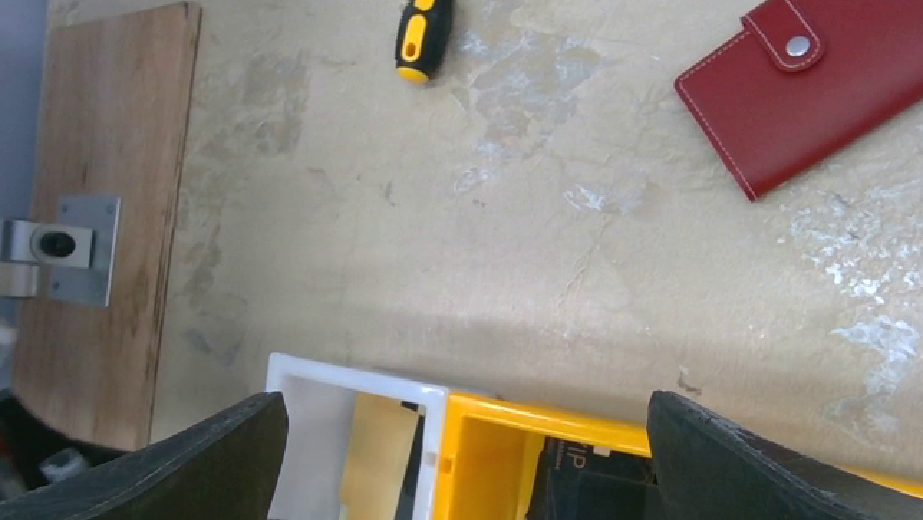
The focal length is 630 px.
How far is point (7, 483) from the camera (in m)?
0.24
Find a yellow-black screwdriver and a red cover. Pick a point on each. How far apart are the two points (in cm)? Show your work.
Yellow-black screwdriver: at (422, 35), depth ≈ 38.5 cm
Red cover: at (850, 45), depth ≈ 27.3 cm
Difference in the image plane ≈ 20.5 cm
Depth difference = 38.5 − 27.3 = 11.2 cm
Total distance = √(difference in the image plane² + depth difference²) = √(20.5² + 11.2²) = 23.4 cm
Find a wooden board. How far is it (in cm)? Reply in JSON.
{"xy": [118, 59], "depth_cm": 57.5}
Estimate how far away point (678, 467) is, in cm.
12.5
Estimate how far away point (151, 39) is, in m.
0.55
